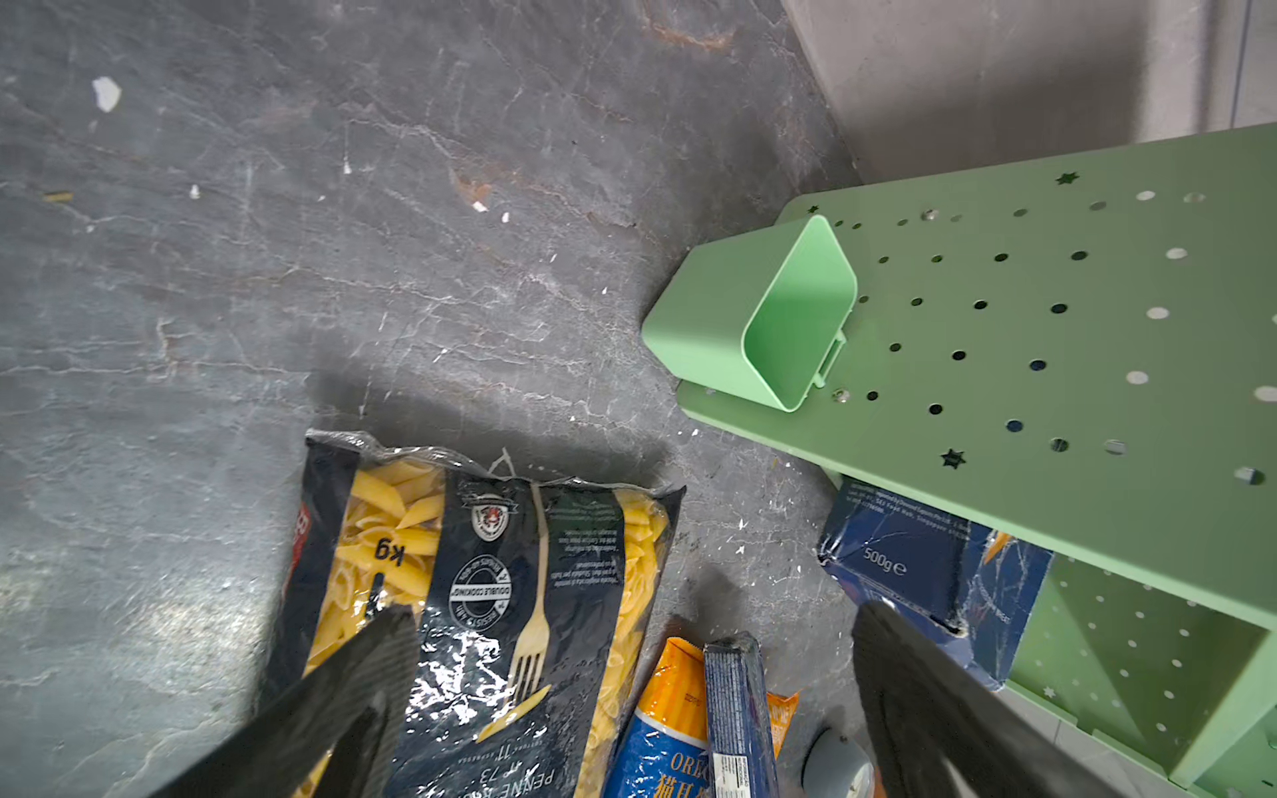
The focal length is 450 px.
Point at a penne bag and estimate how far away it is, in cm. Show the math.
Location: (521, 566)
Endpoints: (282, 599), (635, 661)
Size in the image = sqrt((635 - 282)^2 + (661 - 599)^2) = 358 px
Actual size: about 18.8 cm
Distance = focal length * actual size / size in the image = 450 * 18.8 / 358 = 23.6 cm
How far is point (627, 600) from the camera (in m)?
0.262
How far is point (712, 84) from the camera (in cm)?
31.3
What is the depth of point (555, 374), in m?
0.275
